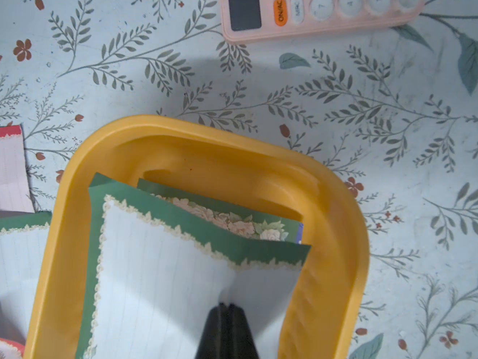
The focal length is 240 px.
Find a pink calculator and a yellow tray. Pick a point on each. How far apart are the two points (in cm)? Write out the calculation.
Pink calculator: at (274, 3), depth ≈ 16.5 cm
Yellow tray: at (202, 160), depth ≈ 18.4 cm
Offset in the image plane ≈ 11.0 cm
Depth offset = 18.4 - 16.5 = 1.9 cm
Distance = √(offset in the image plane² + depth offset²) = √(11.0² + 1.9²) = 11.2 cm
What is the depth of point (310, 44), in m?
0.180
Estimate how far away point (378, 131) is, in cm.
18.0
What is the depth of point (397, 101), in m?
0.178
